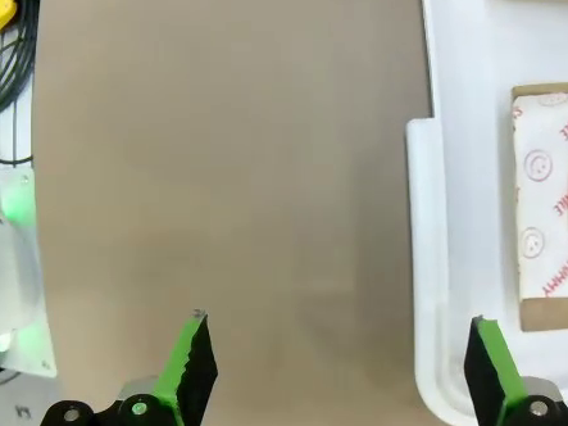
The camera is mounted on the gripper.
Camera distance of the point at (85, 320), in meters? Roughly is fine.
0.31 meters

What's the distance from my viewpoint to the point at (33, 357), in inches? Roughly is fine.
19 inches

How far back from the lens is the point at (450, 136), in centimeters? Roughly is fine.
25 centimeters

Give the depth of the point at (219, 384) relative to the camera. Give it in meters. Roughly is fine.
0.30 meters

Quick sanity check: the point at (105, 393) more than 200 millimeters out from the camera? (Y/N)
Y

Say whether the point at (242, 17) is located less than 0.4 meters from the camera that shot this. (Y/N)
Y

